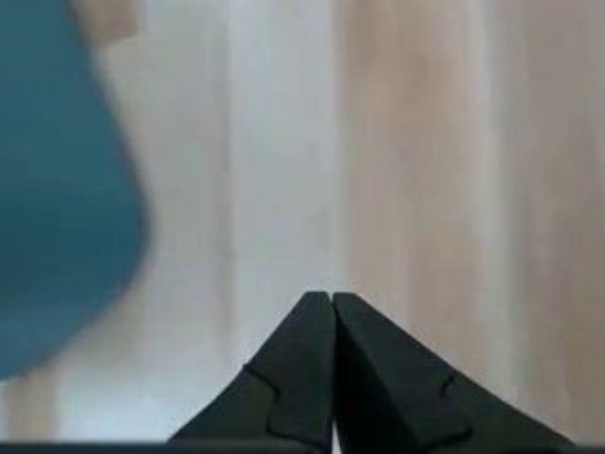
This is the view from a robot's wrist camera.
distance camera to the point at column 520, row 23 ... 15.6 centimetres
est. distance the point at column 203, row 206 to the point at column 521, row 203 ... 10.5 centimetres
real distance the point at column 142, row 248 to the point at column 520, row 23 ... 14.1 centimetres
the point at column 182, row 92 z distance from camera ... 22.1 centimetres
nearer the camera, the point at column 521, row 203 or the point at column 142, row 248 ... the point at column 521, row 203
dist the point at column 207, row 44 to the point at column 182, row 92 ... 1.9 centimetres
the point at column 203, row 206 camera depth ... 21.0 centimetres
